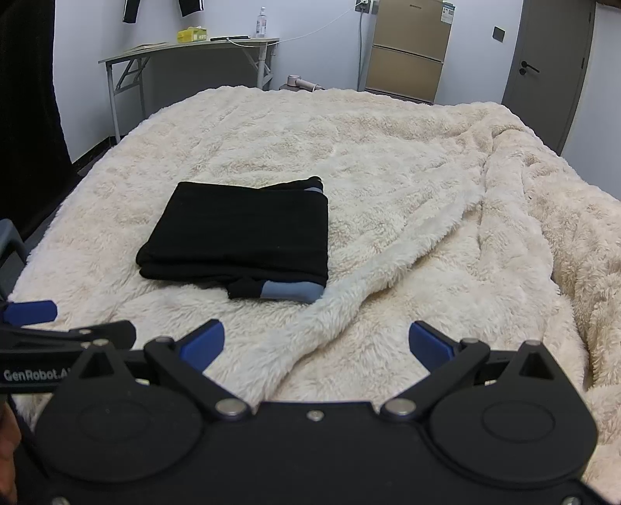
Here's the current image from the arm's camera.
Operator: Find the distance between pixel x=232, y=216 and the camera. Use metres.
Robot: Approximately 0.364 metres.
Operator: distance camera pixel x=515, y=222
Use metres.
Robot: Approximately 0.396 metres.
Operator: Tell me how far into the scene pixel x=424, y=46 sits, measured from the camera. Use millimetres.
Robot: Approximately 1053 millimetres.
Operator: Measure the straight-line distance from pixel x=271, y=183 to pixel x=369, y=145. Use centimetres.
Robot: Approximately 27.0 centimetres.
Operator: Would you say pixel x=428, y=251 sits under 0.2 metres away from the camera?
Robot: No.
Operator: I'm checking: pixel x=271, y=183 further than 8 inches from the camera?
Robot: Yes.
